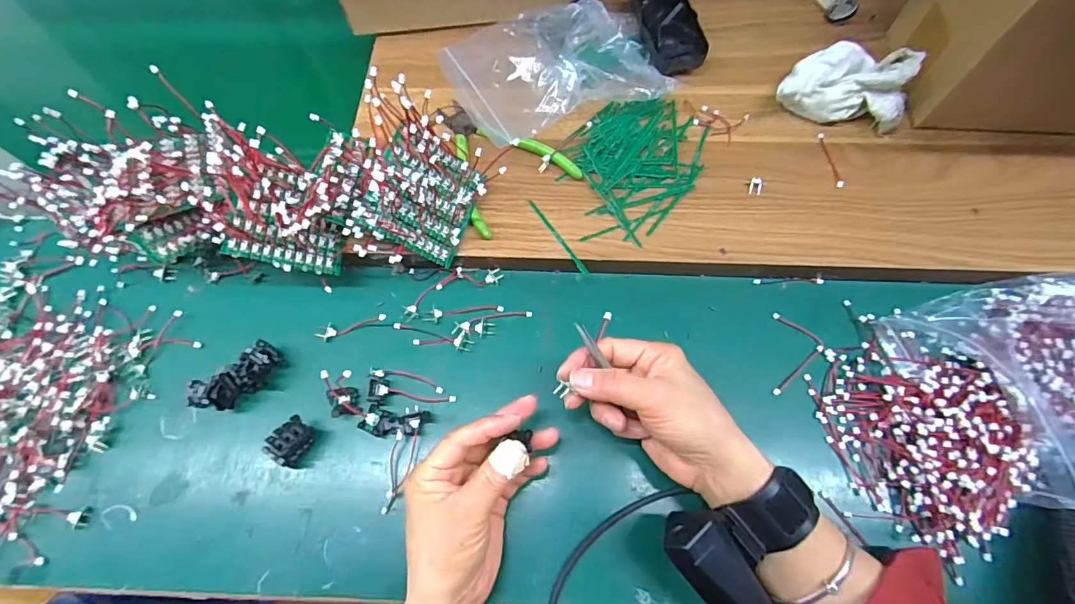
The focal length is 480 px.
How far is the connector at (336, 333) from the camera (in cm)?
40.3
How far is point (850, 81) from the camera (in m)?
0.392
